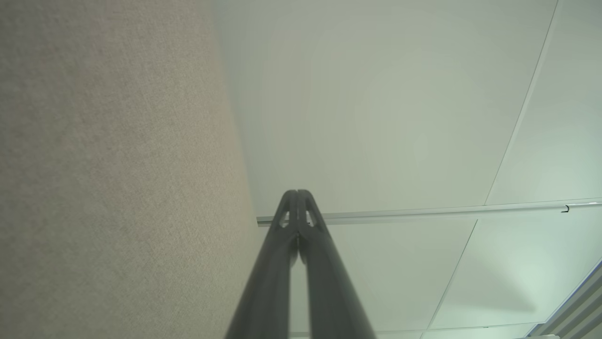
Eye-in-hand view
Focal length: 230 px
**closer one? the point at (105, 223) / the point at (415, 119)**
point at (105, 223)

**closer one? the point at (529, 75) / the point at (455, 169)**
point at (529, 75)

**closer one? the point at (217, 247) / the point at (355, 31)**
point at (217, 247)

